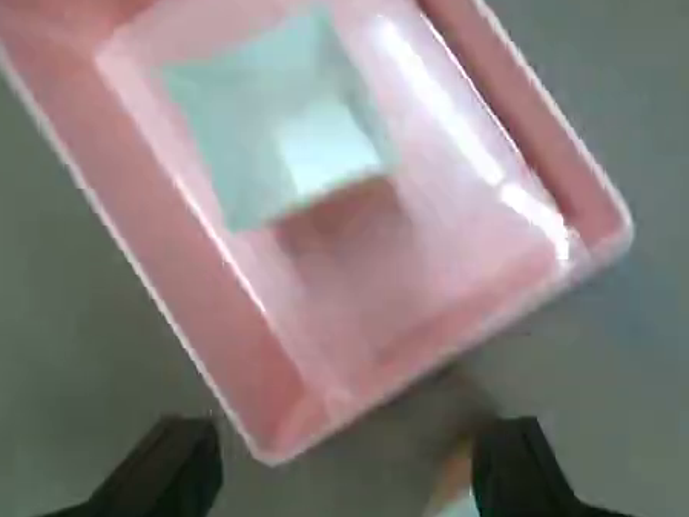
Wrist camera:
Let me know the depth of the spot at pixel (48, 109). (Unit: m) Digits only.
0.355
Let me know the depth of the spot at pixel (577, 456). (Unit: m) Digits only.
0.399
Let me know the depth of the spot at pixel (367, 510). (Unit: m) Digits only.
0.431
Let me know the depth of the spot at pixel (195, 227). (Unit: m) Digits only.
0.427
